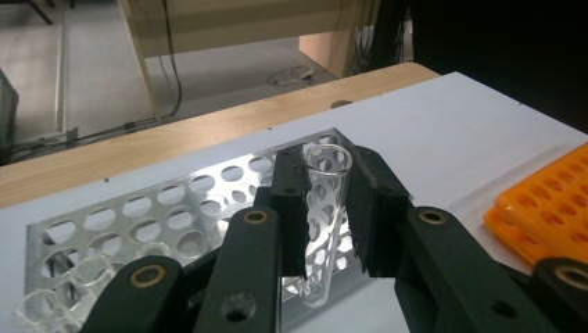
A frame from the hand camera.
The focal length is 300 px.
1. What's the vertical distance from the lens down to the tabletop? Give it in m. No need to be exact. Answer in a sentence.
The camera is at 0.24 m.
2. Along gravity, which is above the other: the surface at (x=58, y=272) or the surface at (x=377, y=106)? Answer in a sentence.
It's the surface at (x=58, y=272).
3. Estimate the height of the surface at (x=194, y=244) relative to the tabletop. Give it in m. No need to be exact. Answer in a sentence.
It's 0.07 m up.
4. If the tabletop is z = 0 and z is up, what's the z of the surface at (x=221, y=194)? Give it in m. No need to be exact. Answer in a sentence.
It's 0.07 m up.
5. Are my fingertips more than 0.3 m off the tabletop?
no
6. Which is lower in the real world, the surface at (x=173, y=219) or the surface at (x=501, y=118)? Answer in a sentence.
The surface at (x=501, y=118) is lower.
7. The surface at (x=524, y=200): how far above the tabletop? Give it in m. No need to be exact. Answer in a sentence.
It's 0.04 m up.
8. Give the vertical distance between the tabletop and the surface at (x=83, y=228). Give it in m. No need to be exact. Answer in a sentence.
It's 0.07 m up.
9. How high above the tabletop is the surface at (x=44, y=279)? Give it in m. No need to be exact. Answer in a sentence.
Its height is 0.07 m.
